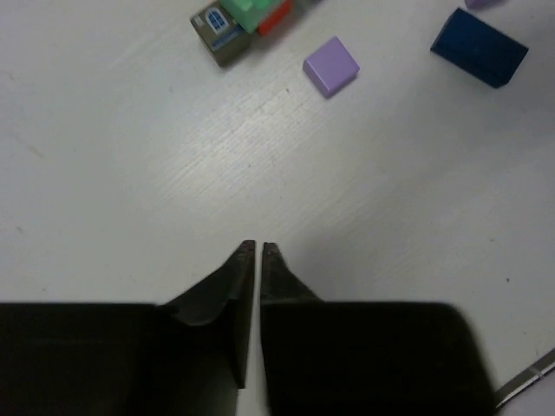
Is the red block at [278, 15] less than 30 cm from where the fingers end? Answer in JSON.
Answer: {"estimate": true}
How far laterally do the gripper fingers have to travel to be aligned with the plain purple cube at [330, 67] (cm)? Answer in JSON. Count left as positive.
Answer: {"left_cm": -4.8}
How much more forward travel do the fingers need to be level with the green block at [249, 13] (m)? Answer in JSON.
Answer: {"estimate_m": 0.144}
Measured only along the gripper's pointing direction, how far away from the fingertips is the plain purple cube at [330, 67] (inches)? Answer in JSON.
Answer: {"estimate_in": 6.1}
